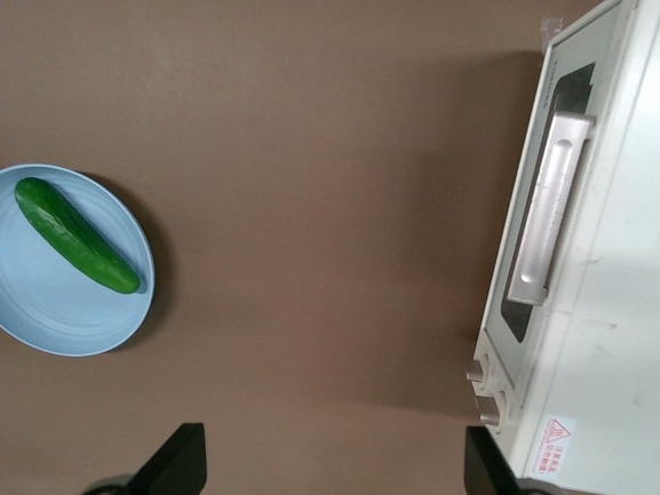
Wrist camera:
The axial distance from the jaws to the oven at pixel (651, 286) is 148 millimetres.
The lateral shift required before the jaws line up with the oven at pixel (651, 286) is 199 millimetres to the right.
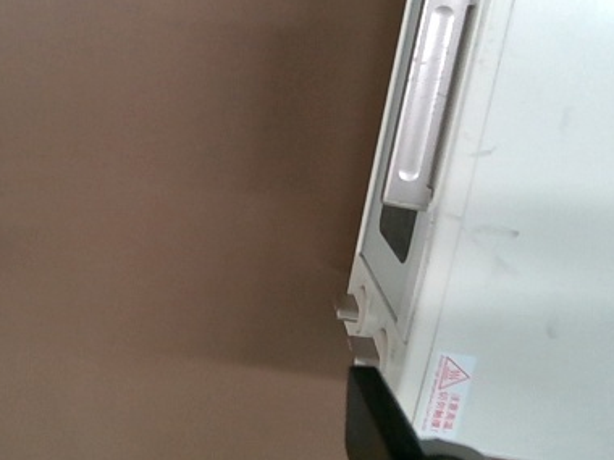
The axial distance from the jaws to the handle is 208 millimetres.
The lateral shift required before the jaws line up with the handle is 129 millimetres to the right.
